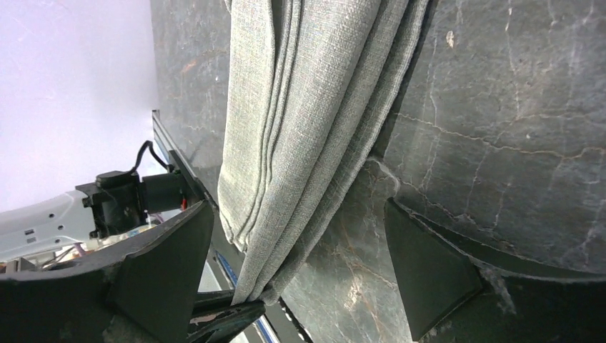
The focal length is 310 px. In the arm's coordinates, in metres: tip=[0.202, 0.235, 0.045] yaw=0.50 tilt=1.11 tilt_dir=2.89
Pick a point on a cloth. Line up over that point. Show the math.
Cloth: at (314, 91)
Going straight down, the gripper lands at: (343, 197)
Gap right in the image ≈ 0.006 m (as if seen from straight overhead; perspective puts the point's pixel left of the landing spot)
Gap up in the image ≈ 0.054 m
Image right, in the arm's axes = (cos(yaw), sin(yaw)) = (cos(0.50), sin(0.50)) = (0.878, 0.479)
Image up, in the arm's axes = (-sin(yaw), cos(yaw)) = (-0.479, 0.878)
Move = gap right × image right + gap up × image up = 0.006 × (0.878, 0.479) + 0.054 × (-0.479, 0.878) = (-0.021, 0.050) m
New position = tip + move = (0.202, 0.235) + (-0.021, 0.050) = (0.181, 0.285) m
Length of the move = √((-0.021)² + 0.050²) = 0.054 m
Already lined up (within 0.02 m)? 0.054 ≥ 0.02, so no
